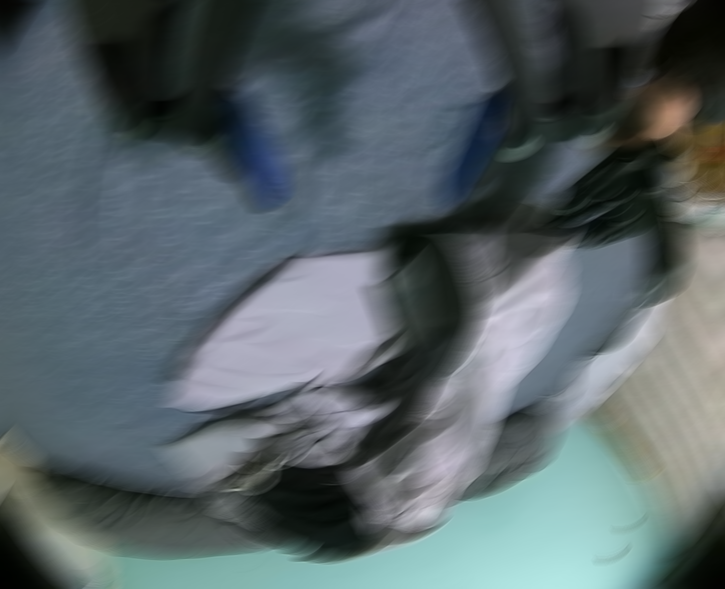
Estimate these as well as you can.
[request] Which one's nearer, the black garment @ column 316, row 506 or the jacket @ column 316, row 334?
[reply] the jacket
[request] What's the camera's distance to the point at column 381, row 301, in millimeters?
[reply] 271 mm
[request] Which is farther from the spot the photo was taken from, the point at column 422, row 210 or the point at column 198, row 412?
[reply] the point at column 198, row 412
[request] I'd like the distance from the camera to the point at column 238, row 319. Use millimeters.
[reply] 216 mm
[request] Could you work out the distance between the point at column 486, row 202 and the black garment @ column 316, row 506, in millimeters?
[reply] 505 mm
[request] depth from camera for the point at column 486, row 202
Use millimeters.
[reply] 258 mm
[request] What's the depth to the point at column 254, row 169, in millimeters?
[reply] 83 mm
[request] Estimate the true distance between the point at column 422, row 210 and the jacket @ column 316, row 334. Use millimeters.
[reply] 151 mm
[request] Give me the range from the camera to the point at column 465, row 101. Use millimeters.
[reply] 185 mm
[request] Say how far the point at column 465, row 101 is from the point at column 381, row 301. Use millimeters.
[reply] 201 mm
